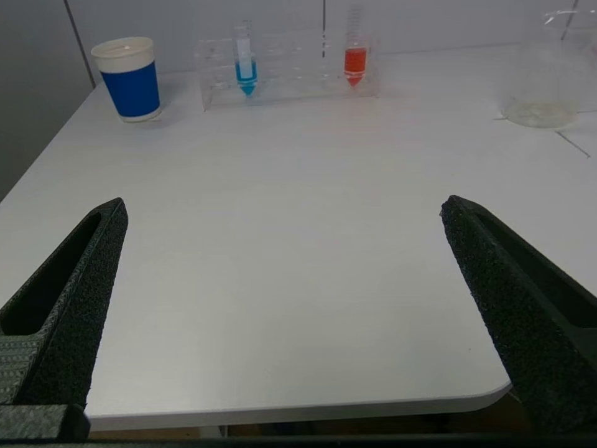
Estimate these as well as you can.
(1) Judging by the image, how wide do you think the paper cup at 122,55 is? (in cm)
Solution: The width across the paper cup at 122,55 works out to 6 cm.
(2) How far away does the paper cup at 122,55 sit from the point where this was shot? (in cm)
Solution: Seen from the camera, the paper cup at 122,55 lies at a depth of 48 cm.
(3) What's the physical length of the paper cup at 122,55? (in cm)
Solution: Physically, the paper cup at 122,55 is about 11 cm in length.
